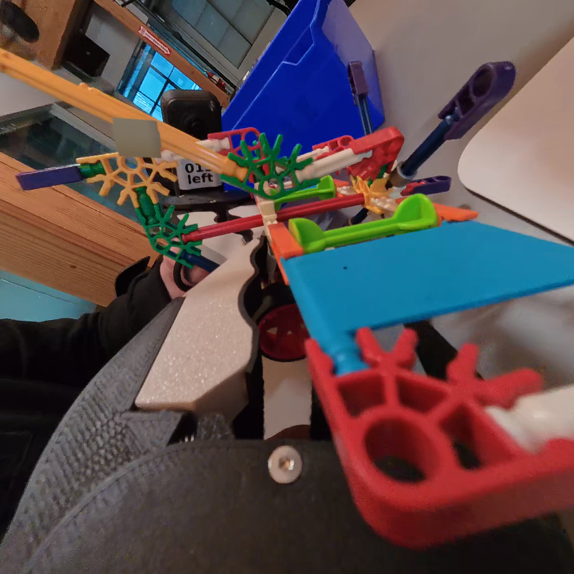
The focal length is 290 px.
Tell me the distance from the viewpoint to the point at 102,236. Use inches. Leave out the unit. 26.1
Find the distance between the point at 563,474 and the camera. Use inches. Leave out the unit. 1.3
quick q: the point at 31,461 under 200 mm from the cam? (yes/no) No
